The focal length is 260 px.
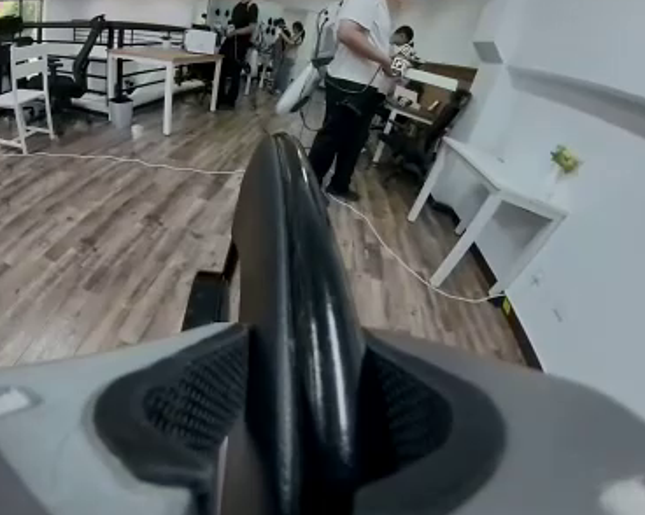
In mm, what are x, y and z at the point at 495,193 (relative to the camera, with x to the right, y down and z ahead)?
(937, -306, 1276)

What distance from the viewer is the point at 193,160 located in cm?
203.5

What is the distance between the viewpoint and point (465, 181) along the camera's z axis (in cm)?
245.0

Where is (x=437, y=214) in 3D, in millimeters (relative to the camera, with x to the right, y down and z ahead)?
(1182, -407, 2602)

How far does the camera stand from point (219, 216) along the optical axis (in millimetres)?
1635

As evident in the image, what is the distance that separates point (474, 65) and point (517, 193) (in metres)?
2.100

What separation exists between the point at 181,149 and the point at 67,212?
1217 mm

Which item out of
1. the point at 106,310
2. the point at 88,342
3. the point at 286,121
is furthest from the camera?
the point at 286,121

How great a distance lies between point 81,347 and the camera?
0.812m

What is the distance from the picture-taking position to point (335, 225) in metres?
1.953

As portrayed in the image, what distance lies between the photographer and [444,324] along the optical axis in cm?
153.0

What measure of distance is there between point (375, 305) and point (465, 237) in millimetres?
660

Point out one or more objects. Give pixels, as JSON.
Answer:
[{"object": "black backrest", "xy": [290, 275]}]

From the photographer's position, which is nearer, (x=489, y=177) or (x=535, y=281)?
(x=489, y=177)

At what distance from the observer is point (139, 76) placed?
2.474 metres

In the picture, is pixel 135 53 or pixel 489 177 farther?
pixel 135 53

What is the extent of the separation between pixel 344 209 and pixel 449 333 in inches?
47.88

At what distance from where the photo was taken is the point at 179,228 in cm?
144.0
